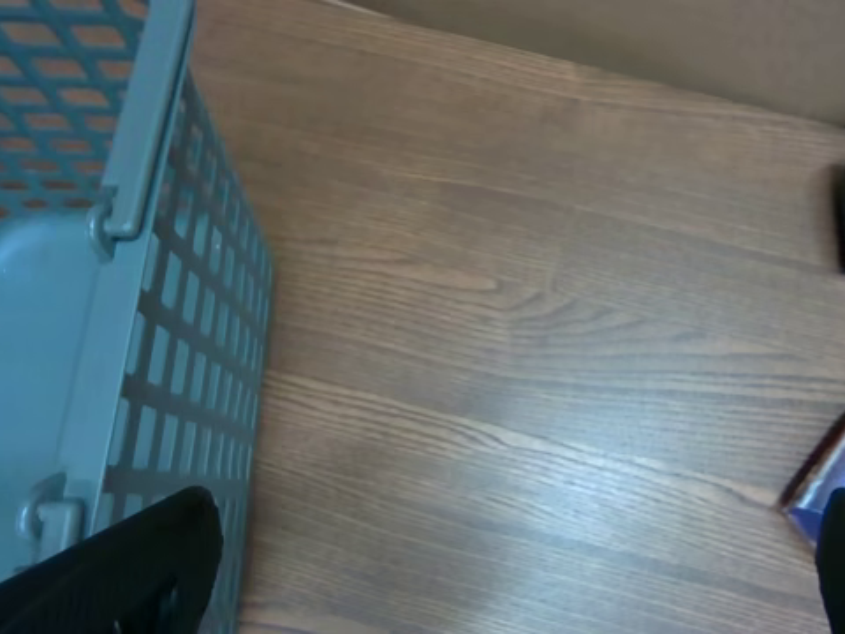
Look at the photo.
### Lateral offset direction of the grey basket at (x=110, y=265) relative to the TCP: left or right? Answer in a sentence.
Measured against the claw, the grey basket at (x=110, y=265) lies left.

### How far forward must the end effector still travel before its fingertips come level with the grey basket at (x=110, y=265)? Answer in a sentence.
Along where the gripper points, the separation between its tips and the grey basket at (x=110, y=265) is 4.9 in.

